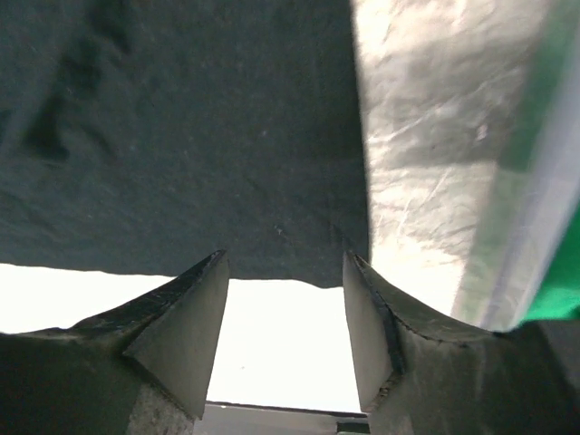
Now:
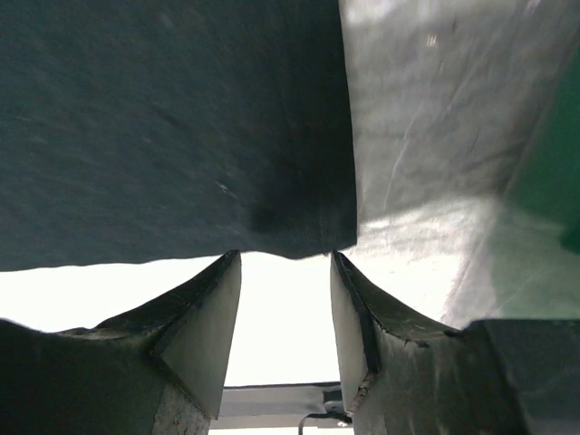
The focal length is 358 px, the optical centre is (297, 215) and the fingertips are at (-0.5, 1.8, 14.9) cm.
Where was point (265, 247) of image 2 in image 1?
[301, 276]
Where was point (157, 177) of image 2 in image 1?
[237, 219]
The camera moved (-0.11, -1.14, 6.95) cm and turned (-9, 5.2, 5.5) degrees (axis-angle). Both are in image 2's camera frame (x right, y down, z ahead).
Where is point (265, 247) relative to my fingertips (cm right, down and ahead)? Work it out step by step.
In image 1: (301, 276)
Lens distortion: small
With the camera's turn undone = (301, 276) rotated by (9, -5.2, -5.5) degrees = (272, 220)
Parallax in y = 220 - 247 = -27 px
Pixels from centre = 220 - 215 = 5 px
Depth = (focal length × move down - pixels from centre × move ahead) / parallax = (358 × (-1.14) - 5 × 6.95) / (-27) = (-408.12 - 34.75) / (-27) = -442.87 / (-27) = 16.4 cm
Right of the camera = (x - centre x) × depth / focal length = (265 - 297) × 16.4 / 358 = -1.5 cm
Down from the camera = (y - centre y) × depth / focal length = (247 - 215) × 16.4 / 358 = 1.5 cm
Offset = (right, down, depth) - fingertips = (-1.5, 1.5, 16.4) - (-0.5, 1.8, 14.9) = (-1.0, -0.3, 1.5) cm
Between the fingers? maybe
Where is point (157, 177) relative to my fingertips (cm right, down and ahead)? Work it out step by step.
In image 1: (237, 219)
Lens distortion: small
With the camera's turn undone = (237, 219) rotated by (9, -5.2, -5.5) degrees = (200, 169)
Parallax in x = 200 - 157 = 43 px
Pixels from centre = 200 - 297 = -97 px
Depth = (focal length × move right - pixels from centre × move ahead) / parallax = (358 × (-0.11) - (-97) × 6.95) / 43 = (-39.38 - (-674.15)) / 43 = 634.77 / 43 = 14.8 cm
Right of the camera = (x - centre x) × depth / focal length = (157 - 297) × 14.8 / 358 = -5.8 cm
Down from the camera = (y - centre y) × depth / focal length = (177 - 215) × 14.8 / 358 = -1.6 cm
Offset = (right, down, depth) - fingertips = (-5.8, -1.6, 14.8) - (-0.5, 1.8, 14.9) = (-5.3, -3.4, -0.1) cm
Between the fingers? no
